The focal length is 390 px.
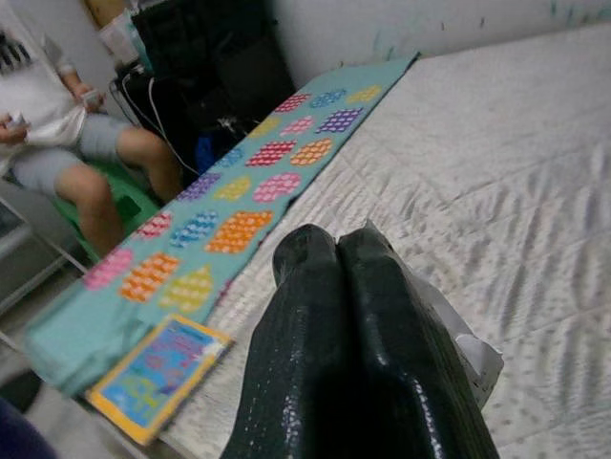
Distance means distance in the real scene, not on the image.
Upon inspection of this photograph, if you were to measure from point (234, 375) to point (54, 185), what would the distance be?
1048 mm

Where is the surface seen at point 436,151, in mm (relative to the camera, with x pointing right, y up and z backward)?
(288, 171, -841)

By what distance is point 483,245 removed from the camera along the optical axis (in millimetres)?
587

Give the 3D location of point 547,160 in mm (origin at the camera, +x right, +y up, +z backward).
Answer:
(431, 125, -684)

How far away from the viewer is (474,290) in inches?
20.92

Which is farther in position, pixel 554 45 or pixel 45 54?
pixel 45 54

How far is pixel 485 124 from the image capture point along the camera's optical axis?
848 millimetres

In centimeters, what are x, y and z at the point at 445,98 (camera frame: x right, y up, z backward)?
(37.5, 35.2, -102.6)

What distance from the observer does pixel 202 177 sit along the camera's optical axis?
1.217 metres

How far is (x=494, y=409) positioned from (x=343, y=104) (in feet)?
3.374

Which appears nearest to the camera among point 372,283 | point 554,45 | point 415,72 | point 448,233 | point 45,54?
point 372,283

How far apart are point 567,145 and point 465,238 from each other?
0.286m

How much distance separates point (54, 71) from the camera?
1424mm

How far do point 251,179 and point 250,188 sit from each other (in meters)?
0.054

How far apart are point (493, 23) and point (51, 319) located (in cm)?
146.2

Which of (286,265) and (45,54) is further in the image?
(45,54)

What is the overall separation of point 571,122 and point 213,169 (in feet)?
3.089

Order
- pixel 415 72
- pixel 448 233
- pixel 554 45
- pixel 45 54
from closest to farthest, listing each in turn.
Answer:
pixel 448 233 → pixel 554 45 → pixel 415 72 → pixel 45 54

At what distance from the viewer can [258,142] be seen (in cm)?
127.2

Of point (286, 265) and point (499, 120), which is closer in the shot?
point (286, 265)

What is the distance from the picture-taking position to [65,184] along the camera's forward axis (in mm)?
1248

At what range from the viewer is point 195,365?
61.5 centimetres

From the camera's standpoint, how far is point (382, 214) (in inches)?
29.14
